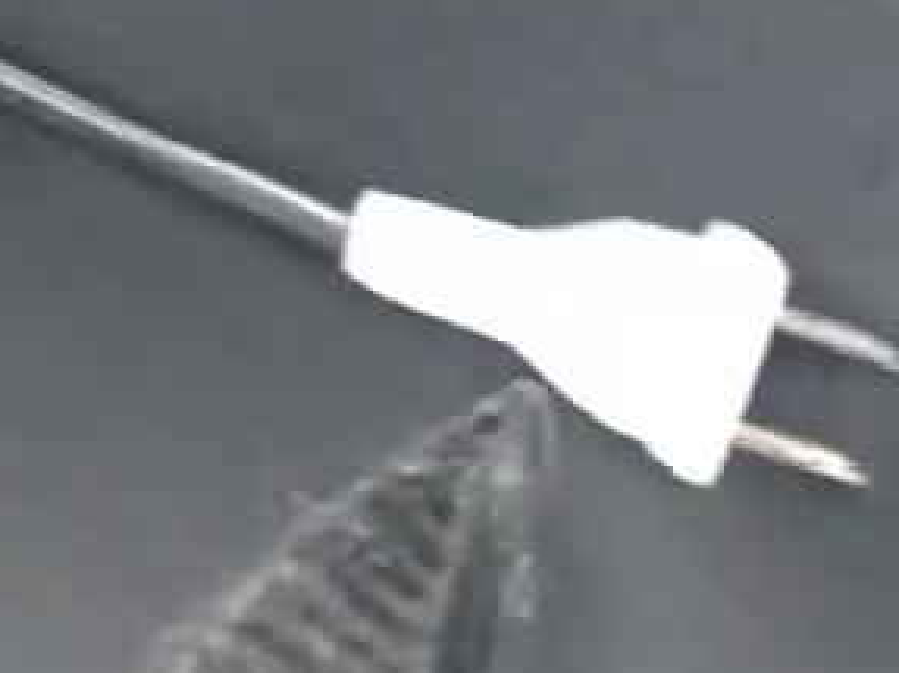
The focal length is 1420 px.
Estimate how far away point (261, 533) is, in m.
0.157
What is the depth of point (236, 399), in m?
0.154
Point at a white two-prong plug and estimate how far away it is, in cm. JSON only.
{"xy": [649, 320], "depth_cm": 14.9}
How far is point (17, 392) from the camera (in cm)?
15.4
